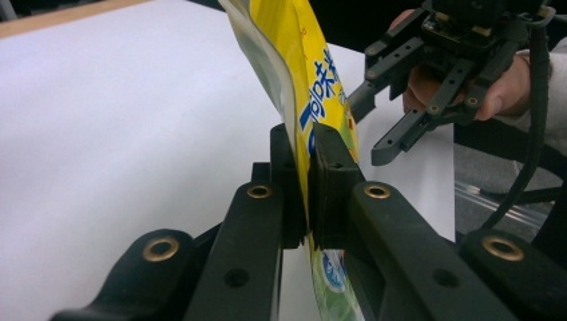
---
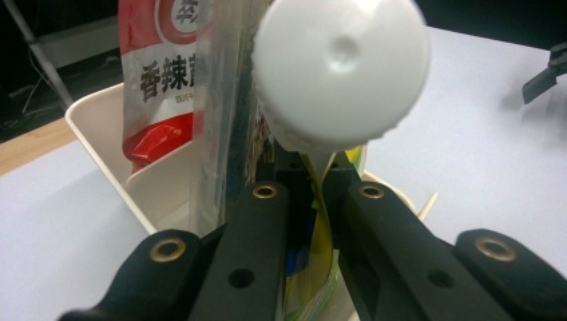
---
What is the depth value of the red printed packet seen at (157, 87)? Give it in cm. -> 21.3 centimeters.
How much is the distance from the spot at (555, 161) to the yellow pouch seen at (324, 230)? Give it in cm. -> 35.0 centimeters.
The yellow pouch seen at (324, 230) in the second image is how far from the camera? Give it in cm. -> 8.7 centimeters.
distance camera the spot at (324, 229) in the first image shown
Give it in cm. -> 8.5 centimeters.
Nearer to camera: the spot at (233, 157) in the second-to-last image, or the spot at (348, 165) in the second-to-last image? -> The spot at (348, 165) in the second-to-last image.
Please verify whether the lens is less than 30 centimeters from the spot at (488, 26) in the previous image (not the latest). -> Yes.
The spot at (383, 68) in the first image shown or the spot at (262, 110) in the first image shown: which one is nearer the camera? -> The spot at (383, 68) in the first image shown.
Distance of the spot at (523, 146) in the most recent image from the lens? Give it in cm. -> 32.0 centimeters.
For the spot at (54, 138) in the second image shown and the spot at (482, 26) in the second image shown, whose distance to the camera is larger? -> The spot at (482, 26) in the second image shown.
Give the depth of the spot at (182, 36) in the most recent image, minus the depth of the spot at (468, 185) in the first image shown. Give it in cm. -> -129.4 centimeters.
